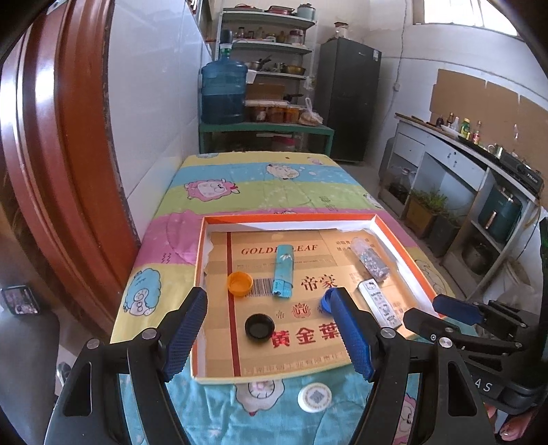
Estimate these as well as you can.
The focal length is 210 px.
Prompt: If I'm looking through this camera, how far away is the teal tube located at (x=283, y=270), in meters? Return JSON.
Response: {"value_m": 0.256}

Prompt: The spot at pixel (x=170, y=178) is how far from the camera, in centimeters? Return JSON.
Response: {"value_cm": 49.2}

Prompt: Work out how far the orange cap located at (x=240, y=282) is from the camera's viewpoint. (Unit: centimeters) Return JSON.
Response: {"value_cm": 24.2}

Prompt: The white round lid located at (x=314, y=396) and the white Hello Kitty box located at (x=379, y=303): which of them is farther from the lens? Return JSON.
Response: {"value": "white Hello Kitty box"}

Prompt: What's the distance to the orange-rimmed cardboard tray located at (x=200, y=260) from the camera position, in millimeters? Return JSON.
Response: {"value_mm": 247}

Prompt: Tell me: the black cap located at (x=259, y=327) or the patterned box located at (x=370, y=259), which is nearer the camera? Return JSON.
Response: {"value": "black cap"}

